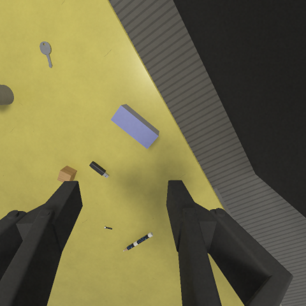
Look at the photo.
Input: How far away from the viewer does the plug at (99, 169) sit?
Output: It's roughly 36.2 centimetres from the lens.
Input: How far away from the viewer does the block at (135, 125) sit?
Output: It's roughly 29.4 centimetres from the lens.
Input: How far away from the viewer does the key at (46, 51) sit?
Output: It's roughly 29.8 centimetres from the lens.
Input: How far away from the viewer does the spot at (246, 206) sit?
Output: It's roughly 144.4 centimetres from the lens.
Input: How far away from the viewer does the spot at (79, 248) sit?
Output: It's roughly 46.4 centimetres from the lens.
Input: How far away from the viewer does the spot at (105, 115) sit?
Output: It's roughly 33.4 centimetres from the lens.
